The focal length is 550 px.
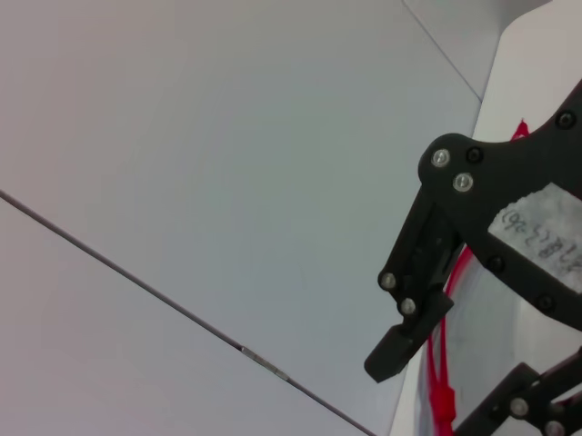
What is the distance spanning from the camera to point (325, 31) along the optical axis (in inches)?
18.09

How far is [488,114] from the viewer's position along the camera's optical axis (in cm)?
58.0

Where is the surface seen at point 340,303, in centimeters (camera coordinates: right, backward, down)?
(4.4, -43.5, 6.6)

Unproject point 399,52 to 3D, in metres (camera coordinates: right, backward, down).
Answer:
(0.106, -0.516, -0.156)

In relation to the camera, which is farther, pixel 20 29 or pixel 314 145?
pixel 314 145

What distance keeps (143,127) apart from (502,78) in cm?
41.4

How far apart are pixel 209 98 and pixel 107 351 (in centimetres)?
17.9

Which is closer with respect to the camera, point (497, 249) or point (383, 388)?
point (497, 249)

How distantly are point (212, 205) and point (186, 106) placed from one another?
0.224 ft

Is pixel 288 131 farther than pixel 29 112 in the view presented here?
Yes

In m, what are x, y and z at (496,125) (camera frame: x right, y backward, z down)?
(0.213, -0.562, -0.096)

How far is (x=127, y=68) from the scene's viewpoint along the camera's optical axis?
34.9 centimetres

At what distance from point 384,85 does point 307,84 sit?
9.1 cm

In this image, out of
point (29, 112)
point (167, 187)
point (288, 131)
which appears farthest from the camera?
point (288, 131)

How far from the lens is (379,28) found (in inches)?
19.79

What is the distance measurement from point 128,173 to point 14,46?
9.2cm

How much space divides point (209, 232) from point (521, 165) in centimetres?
26.6

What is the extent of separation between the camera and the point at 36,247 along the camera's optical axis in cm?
30.6

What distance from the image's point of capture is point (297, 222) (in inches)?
16.45

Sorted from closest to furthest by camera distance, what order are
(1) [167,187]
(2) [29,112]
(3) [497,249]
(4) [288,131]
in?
(3) [497,249] < (2) [29,112] < (1) [167,187] < (4) [288,131]

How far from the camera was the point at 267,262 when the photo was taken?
39.7cm

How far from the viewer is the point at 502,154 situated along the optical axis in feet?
0.42

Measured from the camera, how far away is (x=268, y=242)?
0.40m
